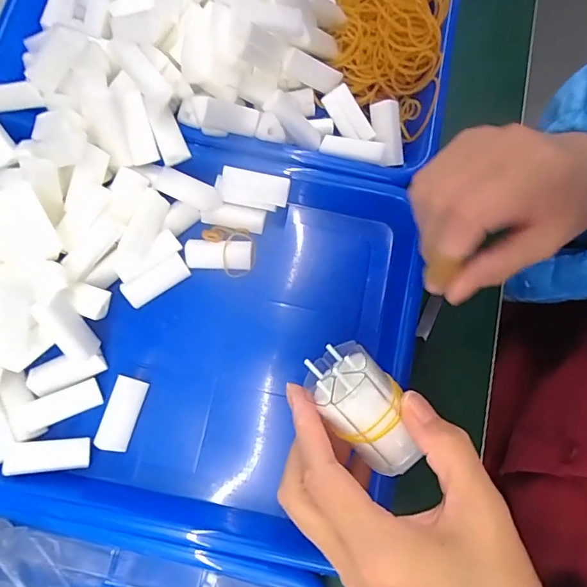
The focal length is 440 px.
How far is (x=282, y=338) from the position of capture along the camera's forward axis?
31.8 cm

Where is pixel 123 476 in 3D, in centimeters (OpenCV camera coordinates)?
(-10.9, 11.7, 28.2)

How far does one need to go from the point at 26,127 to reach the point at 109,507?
25.9 centimetres

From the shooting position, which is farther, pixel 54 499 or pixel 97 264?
pixel 97 264

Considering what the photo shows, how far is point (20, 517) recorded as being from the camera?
256 millimetres

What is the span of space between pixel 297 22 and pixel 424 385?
25.9cm

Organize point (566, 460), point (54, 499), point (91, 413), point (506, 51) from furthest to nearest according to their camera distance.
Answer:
1. point (506, 51)
2. point (91, 413)
3. point (54, 499)
4. point (566, 460)

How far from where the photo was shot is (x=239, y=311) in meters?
0.32

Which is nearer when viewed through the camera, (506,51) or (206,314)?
(206,314)

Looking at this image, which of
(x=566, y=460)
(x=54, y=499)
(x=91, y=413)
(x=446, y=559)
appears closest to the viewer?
(x=446, y=559)

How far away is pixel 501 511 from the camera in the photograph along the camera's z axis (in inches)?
7.51

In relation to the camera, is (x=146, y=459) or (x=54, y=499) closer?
(x=54, y=499)

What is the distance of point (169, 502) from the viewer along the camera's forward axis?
0.28 m

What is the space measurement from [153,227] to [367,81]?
0.19 metres

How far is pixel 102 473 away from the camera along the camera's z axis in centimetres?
27.9

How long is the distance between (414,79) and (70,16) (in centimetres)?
26.5

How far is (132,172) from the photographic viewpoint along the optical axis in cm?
29.7

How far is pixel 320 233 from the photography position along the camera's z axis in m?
0.32

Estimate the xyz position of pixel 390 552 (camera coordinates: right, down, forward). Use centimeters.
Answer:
(3.9, 10.5, 17.9)

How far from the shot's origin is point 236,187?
0.997 feet

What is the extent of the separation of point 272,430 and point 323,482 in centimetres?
10.9

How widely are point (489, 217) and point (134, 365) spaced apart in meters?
0.24

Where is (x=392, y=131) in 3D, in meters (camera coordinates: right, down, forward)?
(0.072, -0.117, 0.321)
